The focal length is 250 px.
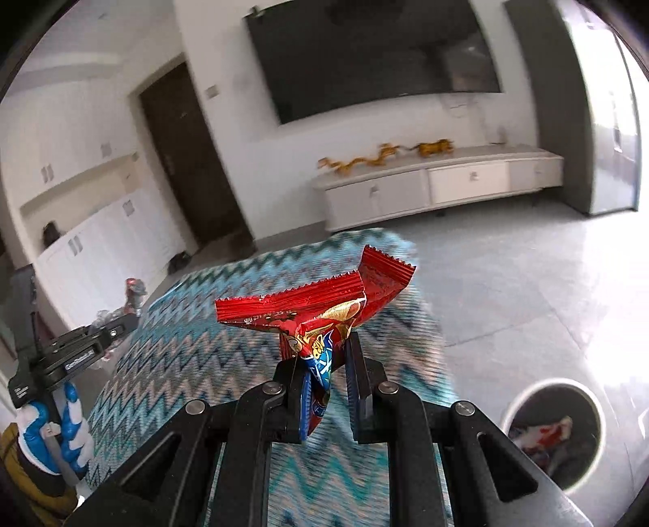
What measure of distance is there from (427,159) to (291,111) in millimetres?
857

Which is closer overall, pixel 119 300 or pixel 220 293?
pixel 220 293

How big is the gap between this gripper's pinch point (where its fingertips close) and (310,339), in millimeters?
36

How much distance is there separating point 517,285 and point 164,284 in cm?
263.0

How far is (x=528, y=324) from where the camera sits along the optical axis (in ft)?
2.23

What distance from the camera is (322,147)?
4.724 ft

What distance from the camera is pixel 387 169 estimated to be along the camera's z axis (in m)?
1.28

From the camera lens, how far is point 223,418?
65 mm

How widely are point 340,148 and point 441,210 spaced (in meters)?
0.78

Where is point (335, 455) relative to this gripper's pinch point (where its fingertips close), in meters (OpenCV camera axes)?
(0.005, 0.126, 0.056)

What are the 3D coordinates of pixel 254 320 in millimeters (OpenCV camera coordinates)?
(-29, 17, 94)

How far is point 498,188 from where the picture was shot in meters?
1.26

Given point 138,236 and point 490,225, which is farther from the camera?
point 138,236

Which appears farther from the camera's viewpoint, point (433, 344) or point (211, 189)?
point (211, 189)

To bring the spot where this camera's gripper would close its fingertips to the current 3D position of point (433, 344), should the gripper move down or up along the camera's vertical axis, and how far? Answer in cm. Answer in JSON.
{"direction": "down", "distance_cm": 4.2}

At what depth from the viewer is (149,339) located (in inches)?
16.57

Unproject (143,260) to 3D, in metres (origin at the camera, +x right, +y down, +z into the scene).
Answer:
(-1.734, -0.149, 1.864)

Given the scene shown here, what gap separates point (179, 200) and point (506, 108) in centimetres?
314.8

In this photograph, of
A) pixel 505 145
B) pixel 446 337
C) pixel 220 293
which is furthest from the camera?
pixel 505 145

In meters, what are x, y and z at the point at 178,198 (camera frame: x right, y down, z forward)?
(-1.628, -0.843, 2.261)

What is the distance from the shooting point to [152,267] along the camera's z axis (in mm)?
1974

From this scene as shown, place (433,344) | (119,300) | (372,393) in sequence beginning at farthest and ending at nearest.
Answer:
(119,300) > (433,344) > (372,393)

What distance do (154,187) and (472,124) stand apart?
2851 millimetres

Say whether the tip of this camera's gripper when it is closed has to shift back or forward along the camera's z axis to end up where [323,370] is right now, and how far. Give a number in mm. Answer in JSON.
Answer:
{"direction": "back", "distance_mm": 31}

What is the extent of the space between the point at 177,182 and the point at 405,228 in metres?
2.28

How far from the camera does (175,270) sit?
7.135ft

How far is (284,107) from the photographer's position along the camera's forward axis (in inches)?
49.10
